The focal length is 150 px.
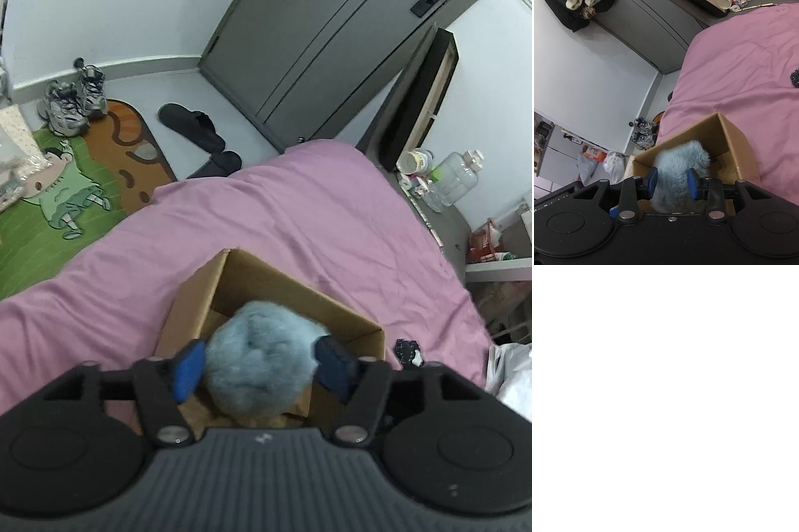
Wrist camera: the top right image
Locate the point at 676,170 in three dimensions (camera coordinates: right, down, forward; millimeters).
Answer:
(9, 35, 139)

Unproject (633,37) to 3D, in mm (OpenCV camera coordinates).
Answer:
(-305, -865, 1171)

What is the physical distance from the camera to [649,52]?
132.3cm

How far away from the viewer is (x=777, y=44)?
22.0 centimetres

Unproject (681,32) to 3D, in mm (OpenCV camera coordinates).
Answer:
(109, -781, 998)

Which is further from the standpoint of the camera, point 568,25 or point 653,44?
point 653,44

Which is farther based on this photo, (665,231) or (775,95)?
(775,95)

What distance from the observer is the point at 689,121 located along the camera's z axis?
31.3 cm

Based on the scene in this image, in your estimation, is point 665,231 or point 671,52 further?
point 671,52

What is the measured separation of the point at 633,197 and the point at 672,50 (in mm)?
1388

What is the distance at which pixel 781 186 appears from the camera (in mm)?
147

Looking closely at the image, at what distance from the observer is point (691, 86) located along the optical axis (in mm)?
361

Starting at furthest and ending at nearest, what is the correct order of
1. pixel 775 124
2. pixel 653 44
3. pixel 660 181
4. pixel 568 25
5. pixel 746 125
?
pixel 653 44, pixel 568 25, pixel 746 125, pixel 775 124, pixel 660 181

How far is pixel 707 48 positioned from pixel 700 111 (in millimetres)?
220

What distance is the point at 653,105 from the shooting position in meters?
1.428

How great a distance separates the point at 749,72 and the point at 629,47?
1374 mm

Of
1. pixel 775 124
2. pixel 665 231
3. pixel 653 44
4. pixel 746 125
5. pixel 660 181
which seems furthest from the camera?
pixel 653 44

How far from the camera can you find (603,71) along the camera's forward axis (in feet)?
3.823

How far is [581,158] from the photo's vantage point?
179.5 centimetres

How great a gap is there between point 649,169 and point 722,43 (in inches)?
14.33

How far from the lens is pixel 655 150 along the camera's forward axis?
0.737 ft

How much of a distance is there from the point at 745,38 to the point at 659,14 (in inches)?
35.78

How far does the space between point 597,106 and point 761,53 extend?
119.6 cm
